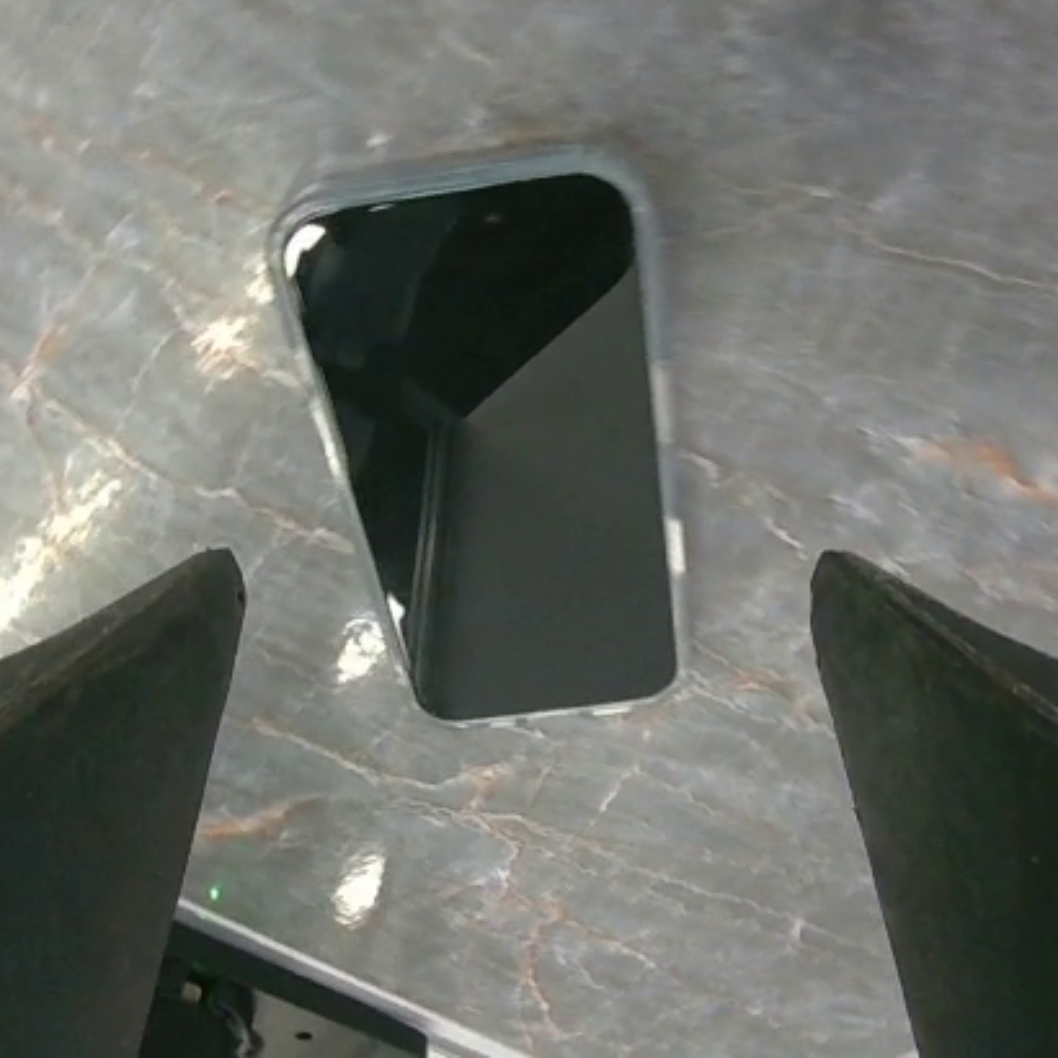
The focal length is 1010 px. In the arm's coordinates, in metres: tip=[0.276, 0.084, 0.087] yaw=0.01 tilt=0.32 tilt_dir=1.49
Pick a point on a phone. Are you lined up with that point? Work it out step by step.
Phone: pixel (489, 439)
Going straight down, the gripper lands at: (516, 358)
Offset right in the image ≈ -0.006 m
Offset up in the image ≈ -0.020 m
Image right, in the arm's axes = (cos(yaw), sin(yaw)) = (cos(0.01), sin(0.01)) = (1.000, 0.010)
Image up, in the arm's axes = (-sin(yaw), cos(yaw)) = (-0.010, 1.000)
Move = offset right * image right + offset up * image up = -0.006 * (1.000, 0.010) + (-0.020) * (-0.010, 1.000) = (-0.006, -0.020) m
New position = tip + move = (0.276, 0.084) + (-0.006, -0.020) = (0.270, 0.064) m
Length of the move = sqrt((-0.006)^2 + (-0.020)^2) = 0.021 m
Lined up (within 0.02 m)? 0.021 >= 0.02, so no
